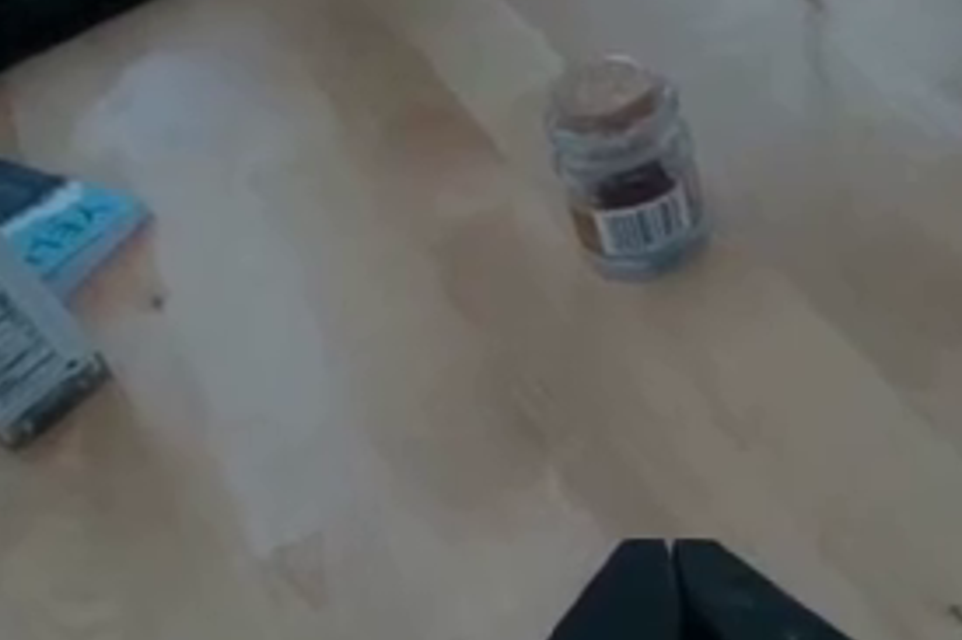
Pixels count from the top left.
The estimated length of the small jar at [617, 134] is 2.6 in.
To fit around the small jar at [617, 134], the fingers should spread 1.5 in.
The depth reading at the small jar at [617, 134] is 12.5 in.
